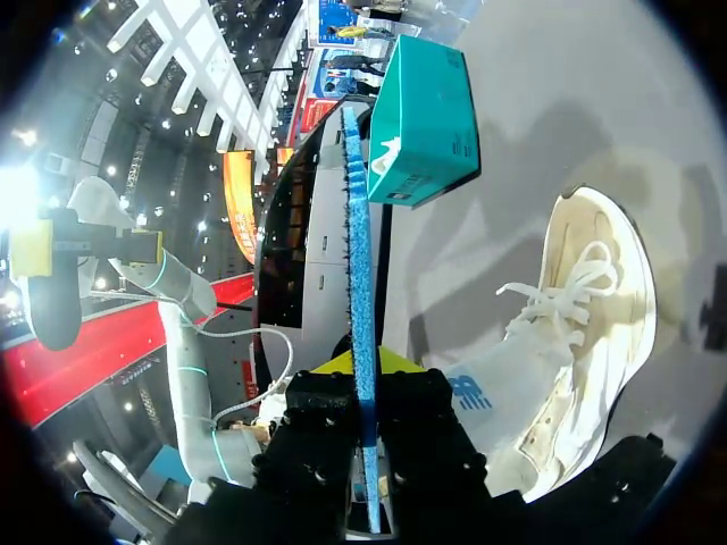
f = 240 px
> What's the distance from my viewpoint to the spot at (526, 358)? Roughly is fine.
11 cm.
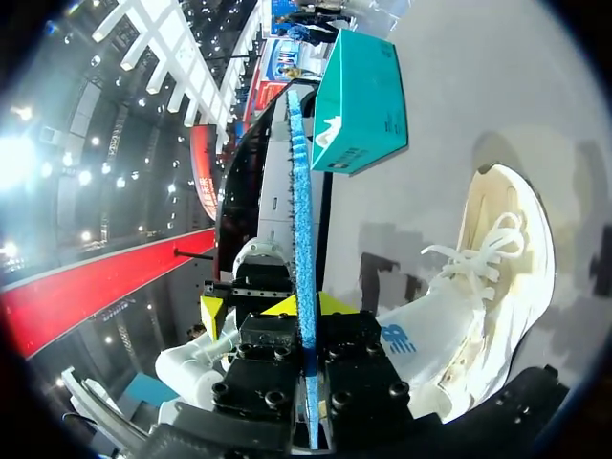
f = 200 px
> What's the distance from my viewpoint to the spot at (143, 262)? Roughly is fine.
465 cm.
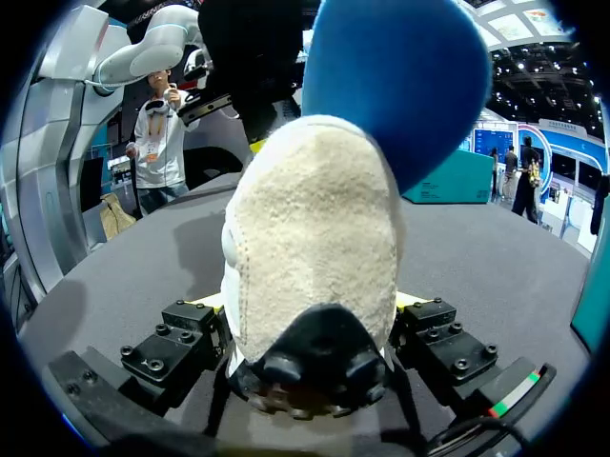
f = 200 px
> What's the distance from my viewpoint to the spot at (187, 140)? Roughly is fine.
225 cm.
